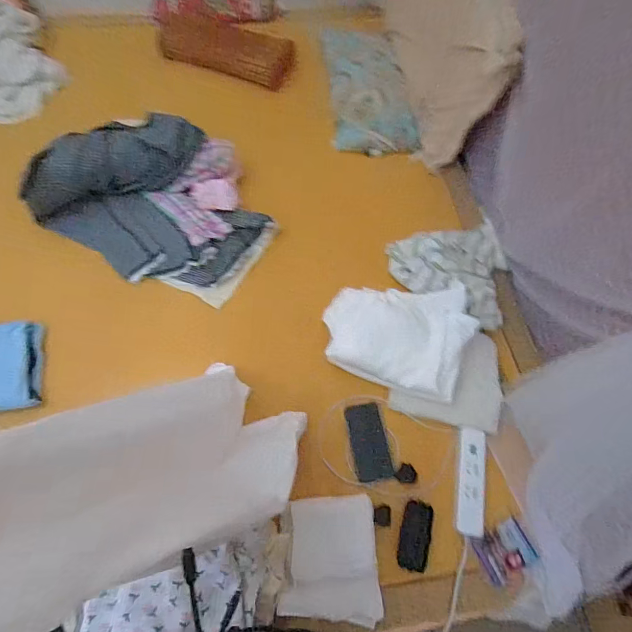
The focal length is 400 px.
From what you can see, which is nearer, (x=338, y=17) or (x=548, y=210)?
(x=548, y=210)

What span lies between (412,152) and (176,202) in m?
0.646

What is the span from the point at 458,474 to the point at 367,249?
55.9 cm

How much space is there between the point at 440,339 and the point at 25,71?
4.473 feet

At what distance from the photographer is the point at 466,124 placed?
0.958 metres

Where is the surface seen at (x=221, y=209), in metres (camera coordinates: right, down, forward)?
(-0.230, -0.260, 0.975)

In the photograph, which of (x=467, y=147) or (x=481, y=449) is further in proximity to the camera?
(x=467, y=147)

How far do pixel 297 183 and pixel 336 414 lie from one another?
620mm

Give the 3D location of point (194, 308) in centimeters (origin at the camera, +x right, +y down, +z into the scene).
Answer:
(-27.5, -1.8, 90.5)

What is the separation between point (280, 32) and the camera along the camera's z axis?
1.259 meters

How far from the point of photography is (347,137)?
3.646 ft

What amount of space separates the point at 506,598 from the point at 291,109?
1.247 m

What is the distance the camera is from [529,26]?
777 millimetres

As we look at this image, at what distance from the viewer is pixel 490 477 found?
74.2 cm

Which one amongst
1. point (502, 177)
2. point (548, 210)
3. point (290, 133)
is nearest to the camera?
point (548, 210)

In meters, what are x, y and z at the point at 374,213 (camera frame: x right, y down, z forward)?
(0.160, -0.280, 1.094)

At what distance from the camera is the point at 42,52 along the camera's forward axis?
46.36 inches

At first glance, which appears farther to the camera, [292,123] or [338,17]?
[338,17]

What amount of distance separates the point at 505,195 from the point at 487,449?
541 millimetres

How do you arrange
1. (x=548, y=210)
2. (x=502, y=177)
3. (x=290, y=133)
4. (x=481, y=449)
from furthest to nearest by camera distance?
(x=290, y=133) → (x=502, y=177) → (x=481, y=449) → (x=548, y=210)

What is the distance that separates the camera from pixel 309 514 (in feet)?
2.263

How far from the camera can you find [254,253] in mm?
966

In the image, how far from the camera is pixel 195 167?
0.994 meters
